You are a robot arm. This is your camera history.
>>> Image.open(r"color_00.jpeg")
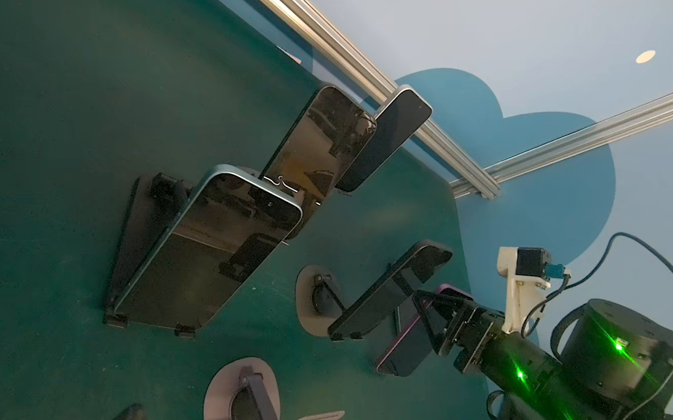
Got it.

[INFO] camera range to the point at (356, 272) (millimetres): 504
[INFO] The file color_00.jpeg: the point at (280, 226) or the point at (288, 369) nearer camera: point at (280, 226)
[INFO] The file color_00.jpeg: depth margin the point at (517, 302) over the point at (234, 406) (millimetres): 70
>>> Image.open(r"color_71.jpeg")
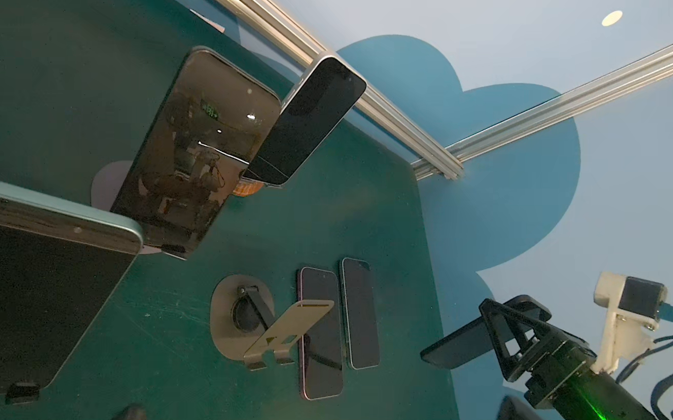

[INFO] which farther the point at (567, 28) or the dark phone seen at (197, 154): point at (567, 28)
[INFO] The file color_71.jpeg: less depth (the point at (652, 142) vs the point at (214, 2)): point at (214, 2)
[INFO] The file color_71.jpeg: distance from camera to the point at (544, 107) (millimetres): 695
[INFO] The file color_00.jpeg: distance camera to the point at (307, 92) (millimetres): 538
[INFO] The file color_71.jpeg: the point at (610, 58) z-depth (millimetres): 613
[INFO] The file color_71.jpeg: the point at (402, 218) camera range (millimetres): 715
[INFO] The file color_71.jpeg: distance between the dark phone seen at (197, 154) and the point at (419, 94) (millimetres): 492
